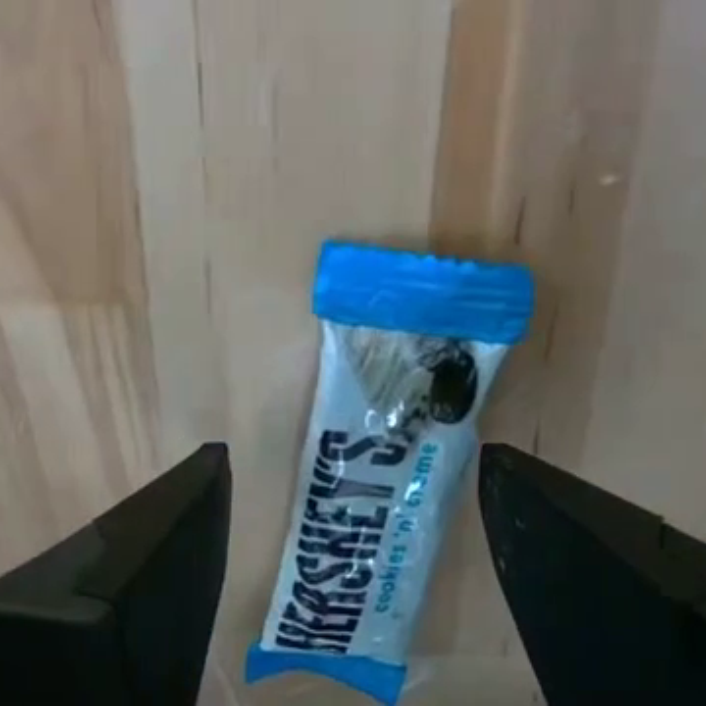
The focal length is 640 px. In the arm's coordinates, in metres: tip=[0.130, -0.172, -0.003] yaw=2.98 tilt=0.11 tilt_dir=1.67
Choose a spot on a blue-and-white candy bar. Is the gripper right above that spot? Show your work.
Blue-and-white candy bar: at (387, 514)
Going straight down, the gripper lands at: (358, 469)
Error right in the picture ~ 0.006 m
Error up in the picture ~ -0.009 m
Picture right, in the arm's axes = (cos(yaw), sin(yaw)) = (cos(2.98), sin(2.98)) = (-0.987, 0.161)
Picture up, in the arm's axes = (-sin(yaw), cos(yaw)) = (-0.161, -0.987)
Move = error right * picture right + error up * picture up = 0.006 * (-0.987, 0.161) + (-0.009) * (-0.161, -0.987) = (-0.004, 0.010) m
New position = tip + move = (0.130, -0.172) + (-0.004, 0.010) = (0.126, -0.162) m
Distance to move = sqrt((-0.004)**2 + 0.010**2) = 0.011 m
Lined up (within 0.02 m)? 0.011 < 0.02, so yes
